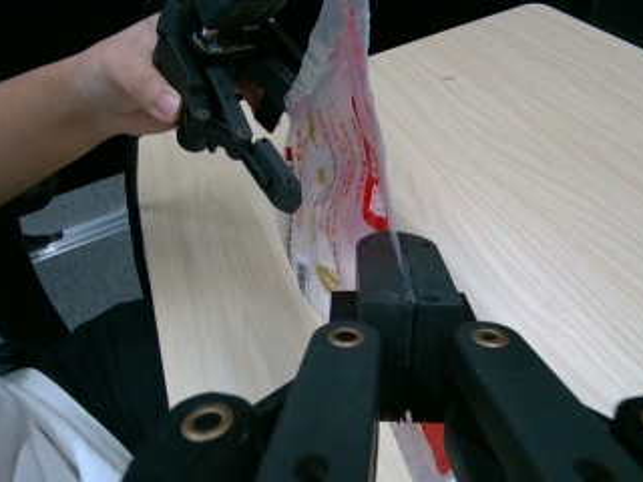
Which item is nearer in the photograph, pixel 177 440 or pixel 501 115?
pixel 177 440

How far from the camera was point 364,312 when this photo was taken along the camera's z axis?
8.3cm

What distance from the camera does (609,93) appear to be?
1.443 ft

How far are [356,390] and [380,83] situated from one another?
51.6 centimetres

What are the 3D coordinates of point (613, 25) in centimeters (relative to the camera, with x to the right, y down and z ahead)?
(91.2, -67.5, 128.7)

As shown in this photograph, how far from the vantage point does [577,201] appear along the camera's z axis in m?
0.36

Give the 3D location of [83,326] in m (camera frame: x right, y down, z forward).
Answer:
(-0.257, 0.093, 0.491)

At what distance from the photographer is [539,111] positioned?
44.0cm

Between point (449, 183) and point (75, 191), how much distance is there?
145.5 cm

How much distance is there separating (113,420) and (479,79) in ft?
1.68

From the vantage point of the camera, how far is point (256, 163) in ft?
0.76

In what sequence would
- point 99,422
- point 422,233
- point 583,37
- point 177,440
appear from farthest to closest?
point 583,37 → point 99,422 → point 422,233 → point 177,440

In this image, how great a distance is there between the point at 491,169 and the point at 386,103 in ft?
0.51

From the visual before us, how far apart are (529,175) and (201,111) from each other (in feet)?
0.97

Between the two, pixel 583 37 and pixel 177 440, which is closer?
pixel 177 440

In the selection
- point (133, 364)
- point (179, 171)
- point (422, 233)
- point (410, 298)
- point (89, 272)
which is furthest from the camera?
point (89, 272)

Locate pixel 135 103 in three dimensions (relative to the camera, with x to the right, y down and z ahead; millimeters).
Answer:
(-120, -89, 291)

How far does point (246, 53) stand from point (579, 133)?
33.4cm

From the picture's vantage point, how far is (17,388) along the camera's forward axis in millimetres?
375

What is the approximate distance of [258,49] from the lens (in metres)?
0.26

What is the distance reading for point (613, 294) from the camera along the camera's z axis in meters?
0.30

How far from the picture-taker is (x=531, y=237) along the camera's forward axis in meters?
0.34

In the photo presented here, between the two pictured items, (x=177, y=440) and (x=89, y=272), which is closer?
(x=177, y=440)
